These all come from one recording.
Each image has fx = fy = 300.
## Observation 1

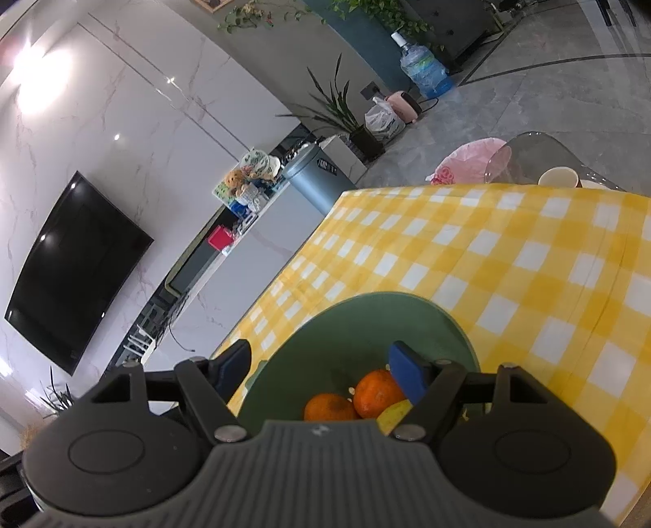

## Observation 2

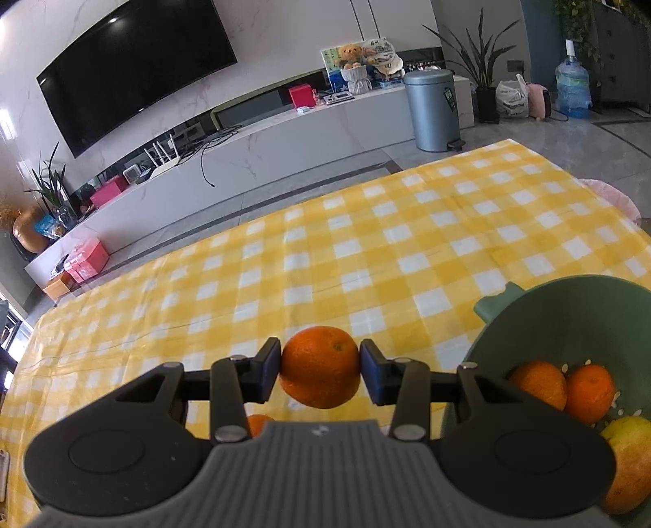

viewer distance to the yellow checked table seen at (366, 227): 1.2 feet
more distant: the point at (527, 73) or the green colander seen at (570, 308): the point at (527, 73)
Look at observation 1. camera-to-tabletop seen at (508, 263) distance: 0.7 feet
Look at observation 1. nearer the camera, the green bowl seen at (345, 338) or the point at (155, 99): the green bowl seen at (345, 338)
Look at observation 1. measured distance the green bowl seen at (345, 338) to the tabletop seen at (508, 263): 0.5 feet
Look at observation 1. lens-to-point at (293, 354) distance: 0.8 feet
